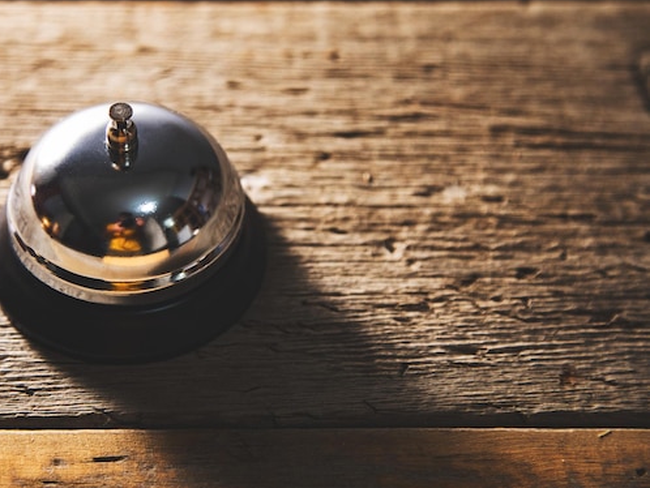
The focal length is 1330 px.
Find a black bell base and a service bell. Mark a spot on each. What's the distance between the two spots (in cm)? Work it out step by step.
Black bell base: pixel (132, 320), depth: about 40.2 cm
Service bell: pixel (125, 238), depth: about 38.7 cm
Offset across the image: about 2.5 cm
Depth offset = 40.2 - 38.7 = 1.5 cm
Straight-line distance = sqrt(offset across the image^2 + depth offset^2) = sqrt(2.5^2 + 1.5^2) = 2.9 cm
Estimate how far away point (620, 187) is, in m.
0.462
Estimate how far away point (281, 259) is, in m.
0.438
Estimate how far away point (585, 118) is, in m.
0.483
